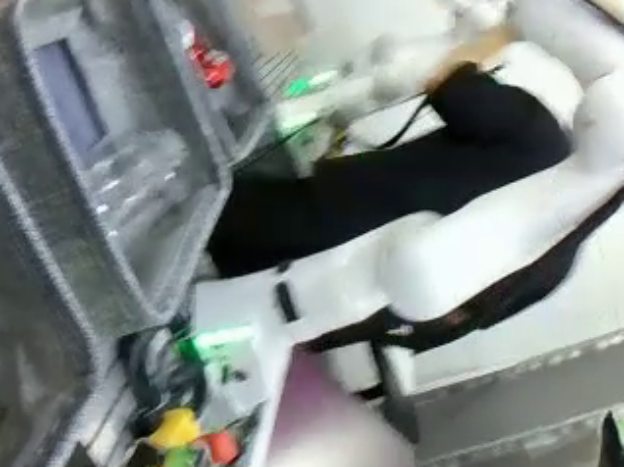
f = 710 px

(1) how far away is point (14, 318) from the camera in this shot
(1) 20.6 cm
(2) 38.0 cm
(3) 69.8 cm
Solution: 2
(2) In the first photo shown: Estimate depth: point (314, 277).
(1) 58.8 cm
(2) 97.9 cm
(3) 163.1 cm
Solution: 2
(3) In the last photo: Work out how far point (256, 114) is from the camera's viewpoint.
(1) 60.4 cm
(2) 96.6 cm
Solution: 2
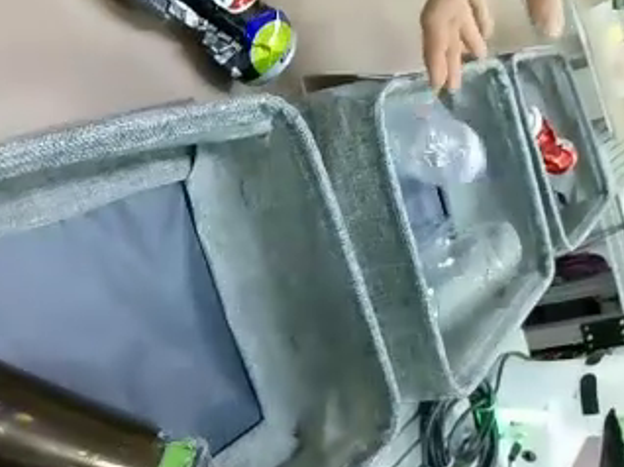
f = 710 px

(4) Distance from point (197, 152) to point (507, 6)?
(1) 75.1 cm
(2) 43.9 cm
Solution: 1
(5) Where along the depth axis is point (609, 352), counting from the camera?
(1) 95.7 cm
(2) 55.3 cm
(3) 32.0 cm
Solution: 1
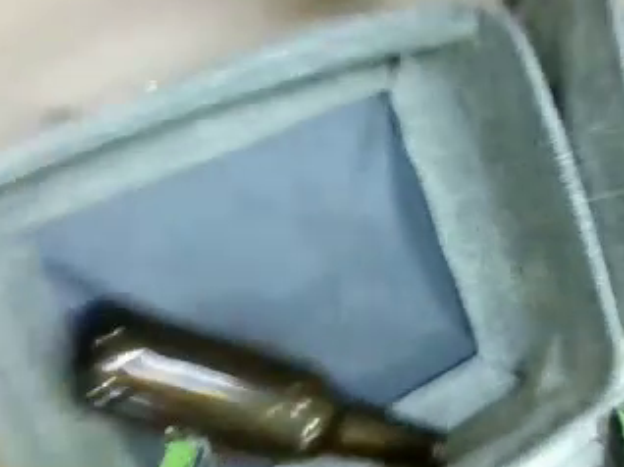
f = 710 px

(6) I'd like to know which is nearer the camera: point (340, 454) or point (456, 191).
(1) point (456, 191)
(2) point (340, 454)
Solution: 2
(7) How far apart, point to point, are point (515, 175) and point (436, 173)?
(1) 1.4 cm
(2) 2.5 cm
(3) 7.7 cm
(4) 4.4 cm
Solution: 4
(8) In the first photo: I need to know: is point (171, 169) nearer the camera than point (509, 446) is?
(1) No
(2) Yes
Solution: 2
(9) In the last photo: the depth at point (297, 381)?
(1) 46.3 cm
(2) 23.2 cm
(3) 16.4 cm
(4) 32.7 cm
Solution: 4
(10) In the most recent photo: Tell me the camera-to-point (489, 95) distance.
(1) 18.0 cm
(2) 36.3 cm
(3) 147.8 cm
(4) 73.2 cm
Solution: 2
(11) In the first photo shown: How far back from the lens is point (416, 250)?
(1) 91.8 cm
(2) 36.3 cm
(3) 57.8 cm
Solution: 1
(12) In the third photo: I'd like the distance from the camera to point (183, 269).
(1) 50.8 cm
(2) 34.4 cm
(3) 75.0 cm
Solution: 2
